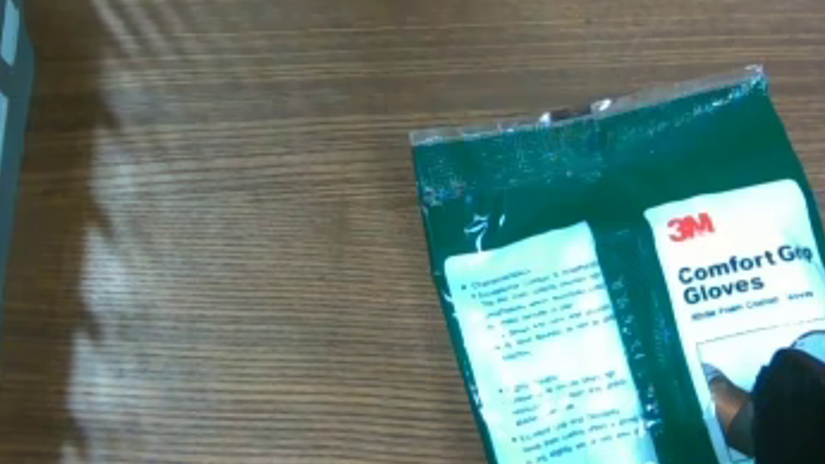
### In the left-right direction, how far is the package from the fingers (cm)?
right 9.4

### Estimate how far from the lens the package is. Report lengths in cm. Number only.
26.0

